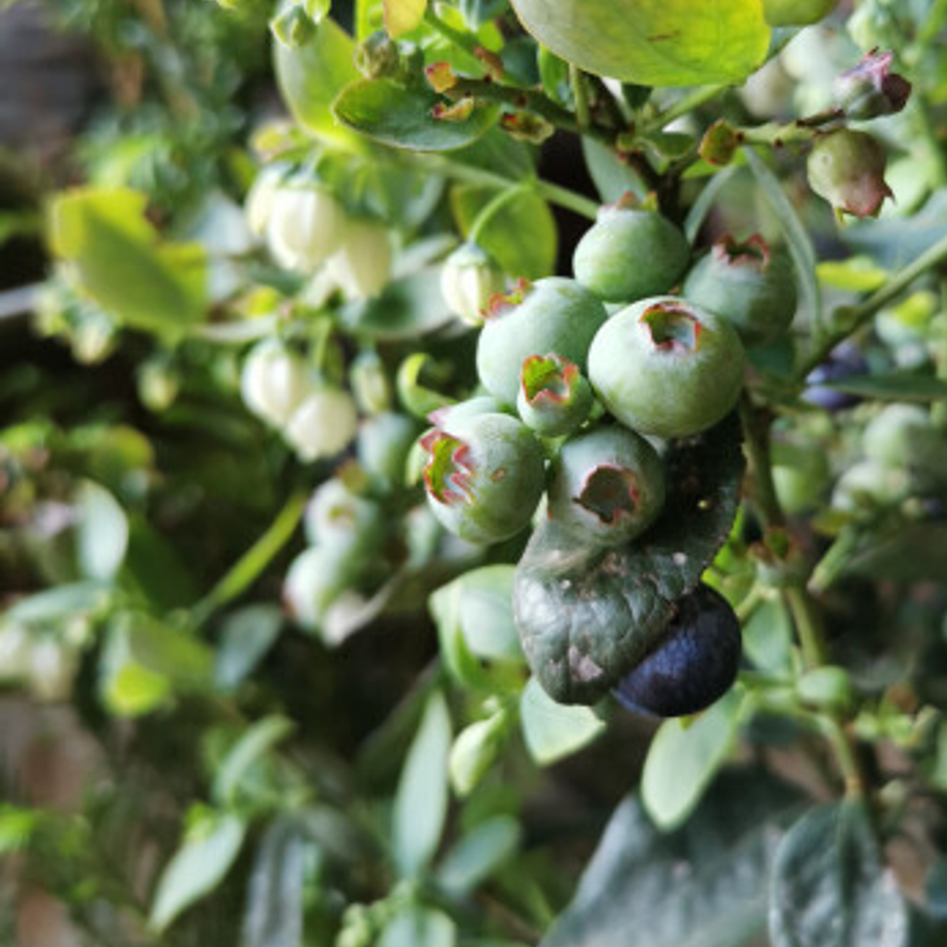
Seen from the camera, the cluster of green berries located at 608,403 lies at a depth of 6 inches.
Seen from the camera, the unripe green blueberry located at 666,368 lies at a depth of 6 inches.
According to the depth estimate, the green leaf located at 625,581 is 6 inches from the camera.
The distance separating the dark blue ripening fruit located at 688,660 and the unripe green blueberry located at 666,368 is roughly 1 inch.
